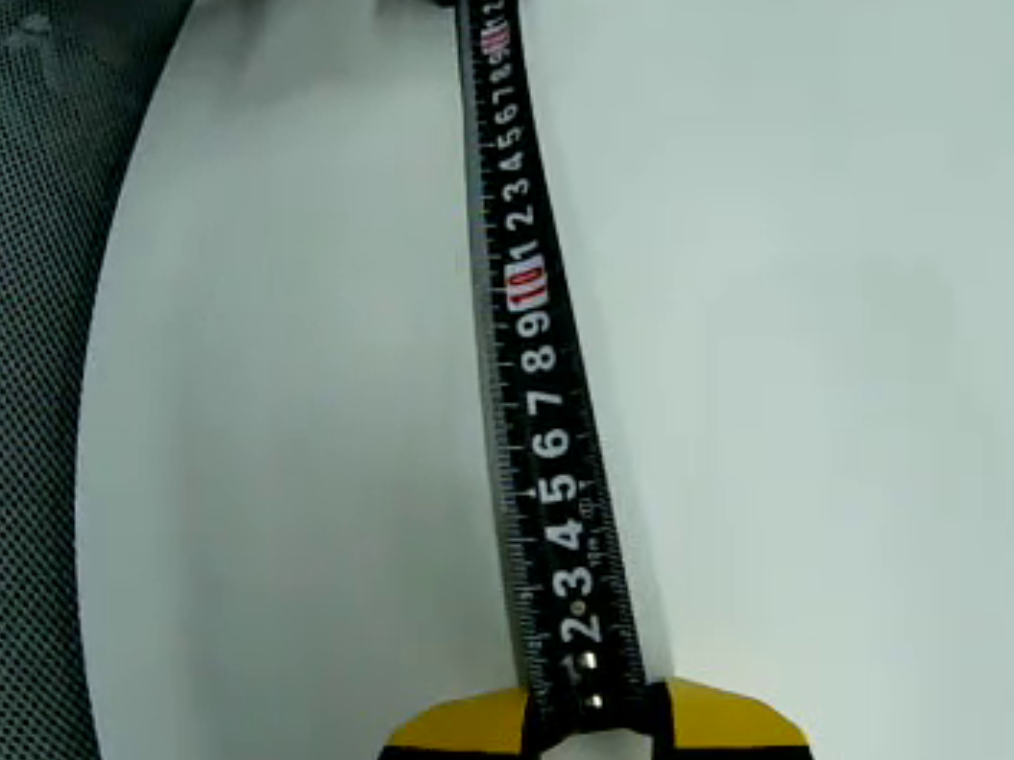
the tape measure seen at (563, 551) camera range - 11.5 centimeters
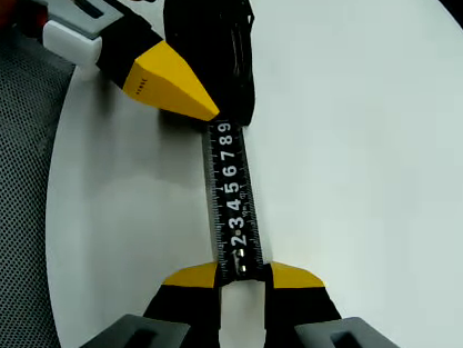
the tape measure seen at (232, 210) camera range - 11.6 centimeters
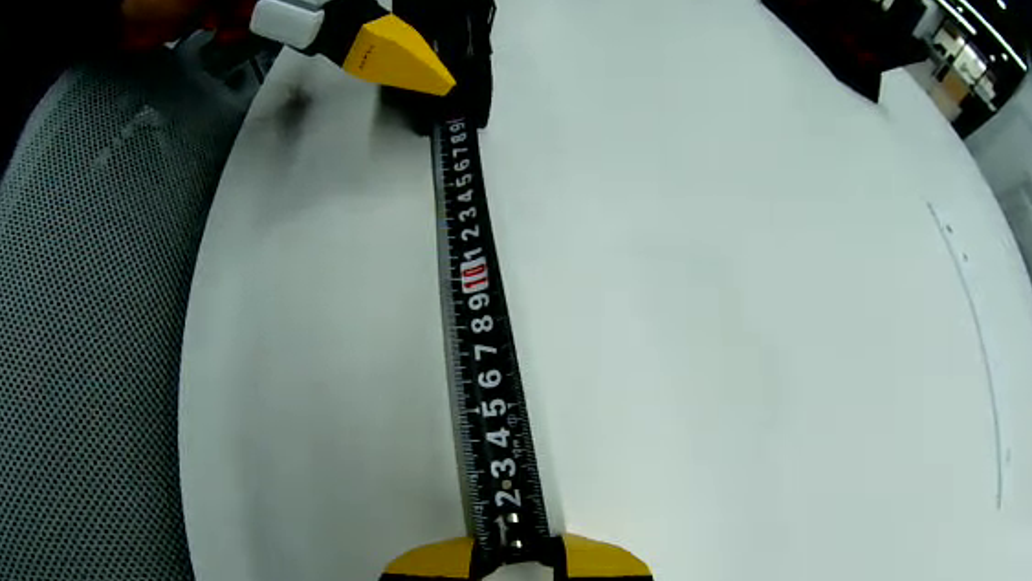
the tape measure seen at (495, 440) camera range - 11.5 centimeters
